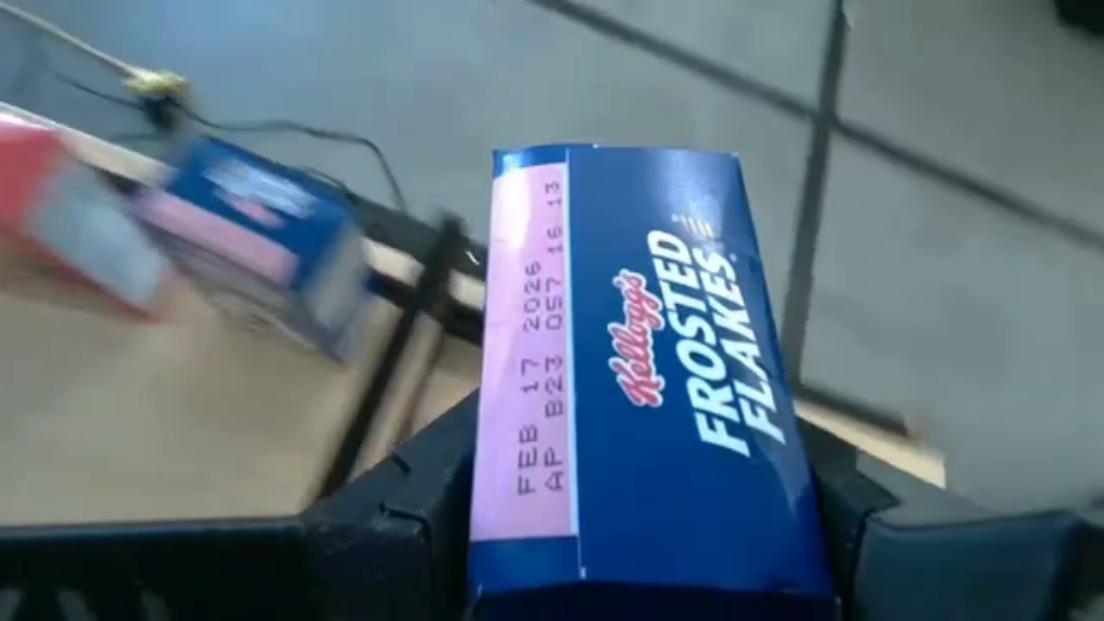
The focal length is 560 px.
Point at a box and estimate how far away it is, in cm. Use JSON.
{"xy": [646, 497], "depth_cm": 6.6}
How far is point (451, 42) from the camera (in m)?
1.522
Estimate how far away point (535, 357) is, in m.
0.077
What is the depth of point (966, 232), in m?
1.705
